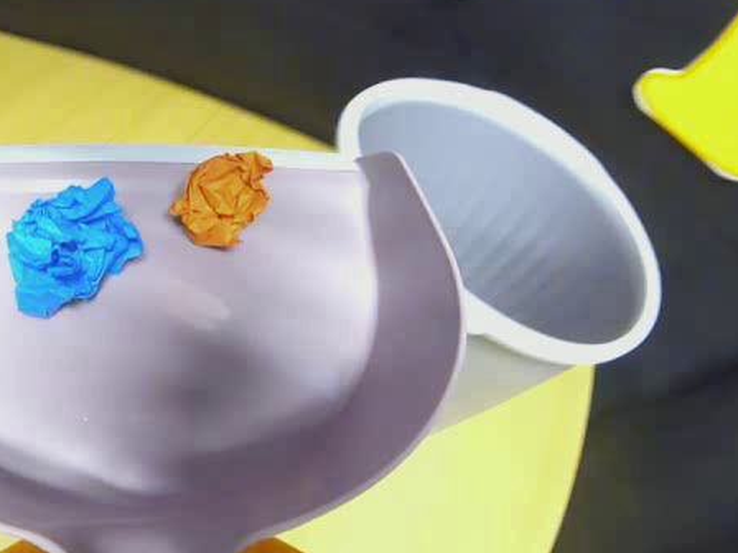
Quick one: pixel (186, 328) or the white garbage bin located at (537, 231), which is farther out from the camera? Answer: the white garbage bin located at (537, 231)
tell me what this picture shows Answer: a greyish dustpan holding a blue and an orange crumpled ball is held up next to an open white bin.
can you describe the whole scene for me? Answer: a pale grey-purple dustpan with two crumpled wads in it, one blue and one orange, takes up much of the left side. next to it is a white bin with an empty-looking grey inside, over a yellowish surface with a curved edge. the background is dark, and part of something bright yellow pokes in at the upper right.
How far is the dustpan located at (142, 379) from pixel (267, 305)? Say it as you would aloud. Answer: five centimetres
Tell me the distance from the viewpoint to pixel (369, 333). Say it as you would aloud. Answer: nineteen centimetres
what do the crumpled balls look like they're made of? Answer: crumpled paper
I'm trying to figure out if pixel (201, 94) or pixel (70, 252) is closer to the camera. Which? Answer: pixel (70, 252)
